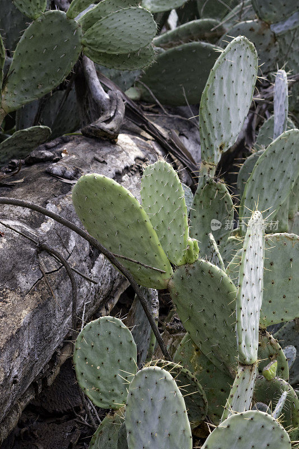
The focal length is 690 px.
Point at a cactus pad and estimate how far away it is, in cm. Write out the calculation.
Position in the image: (231, 96)
Endpoints: (209, 163), (244, 37)
Span in pixels = sqrt((244 - 209)^2 + (163 - 37)^2) = 131 px
Real span: about 27.0 cm
Distance = focal length * real span / span in pixels = 690 * 27.0 / 131 = 142.2 cm
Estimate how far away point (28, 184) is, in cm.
137.1
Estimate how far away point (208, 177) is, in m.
1.41
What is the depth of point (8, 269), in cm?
112.8
